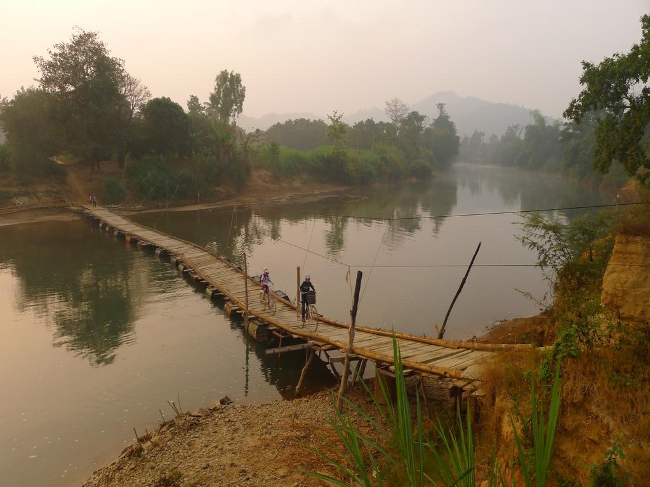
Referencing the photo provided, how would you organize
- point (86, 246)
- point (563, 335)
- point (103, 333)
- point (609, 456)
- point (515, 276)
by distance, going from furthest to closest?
point (86, 246), point (515, 276), point (103, 333), point (563, 335), point (609, 456)

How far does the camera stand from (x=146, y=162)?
5638 centimetres

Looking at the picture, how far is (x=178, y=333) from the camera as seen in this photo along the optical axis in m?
19.7

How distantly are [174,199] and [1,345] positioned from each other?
40.9m

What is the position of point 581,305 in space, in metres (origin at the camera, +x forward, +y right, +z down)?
(10.62, 6.42, 1.56)

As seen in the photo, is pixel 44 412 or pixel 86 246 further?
pixel 86 246

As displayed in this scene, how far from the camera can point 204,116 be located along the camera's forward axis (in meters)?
70.4

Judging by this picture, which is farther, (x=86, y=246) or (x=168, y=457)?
(x=86, y=246)

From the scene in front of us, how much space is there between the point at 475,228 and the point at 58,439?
41.5 metres

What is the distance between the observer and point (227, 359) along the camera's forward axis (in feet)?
56.7

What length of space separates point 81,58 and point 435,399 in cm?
5674

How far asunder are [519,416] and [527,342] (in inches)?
276

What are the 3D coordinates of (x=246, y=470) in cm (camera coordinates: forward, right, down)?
(1011, -187, 542)

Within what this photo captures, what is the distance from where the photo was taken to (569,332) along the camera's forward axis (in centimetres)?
822

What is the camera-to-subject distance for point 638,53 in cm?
1839

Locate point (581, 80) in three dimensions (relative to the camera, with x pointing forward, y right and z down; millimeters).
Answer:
(20266, 12257, -7772)

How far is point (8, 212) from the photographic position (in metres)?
44.9

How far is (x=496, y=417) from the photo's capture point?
9.10 m

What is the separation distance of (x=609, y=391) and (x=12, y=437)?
15377 millimetres

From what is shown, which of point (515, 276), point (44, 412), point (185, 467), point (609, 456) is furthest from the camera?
point (515, 276)

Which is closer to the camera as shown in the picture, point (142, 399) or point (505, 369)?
point (505, 369)

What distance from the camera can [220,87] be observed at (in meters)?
75.5

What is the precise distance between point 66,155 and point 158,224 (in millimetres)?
22843
